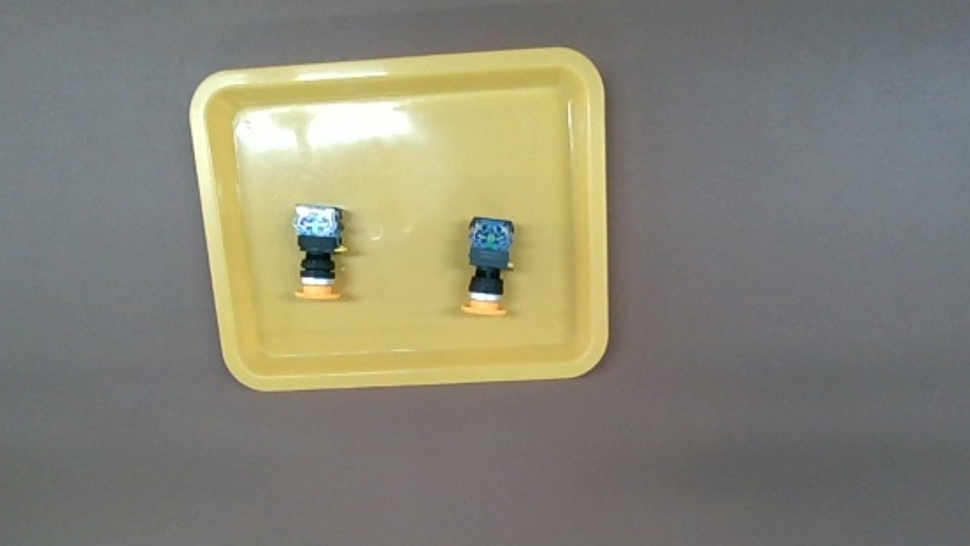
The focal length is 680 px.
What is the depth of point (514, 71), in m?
0.54
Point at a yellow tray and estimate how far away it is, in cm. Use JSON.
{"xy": [418, 144], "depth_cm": 57.3}
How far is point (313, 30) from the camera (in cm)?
55.7
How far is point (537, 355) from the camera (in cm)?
60.1
